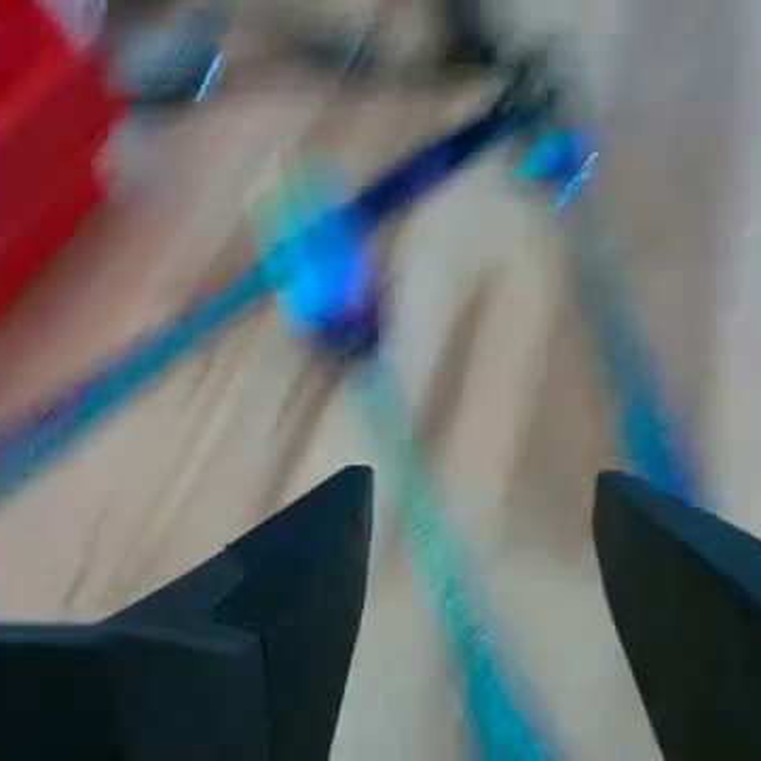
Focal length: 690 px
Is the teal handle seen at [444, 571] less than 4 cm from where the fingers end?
no
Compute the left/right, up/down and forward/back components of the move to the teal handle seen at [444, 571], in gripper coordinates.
left by 0.4 cm, then down by 3.8 cm, then forward by 3.6 cm
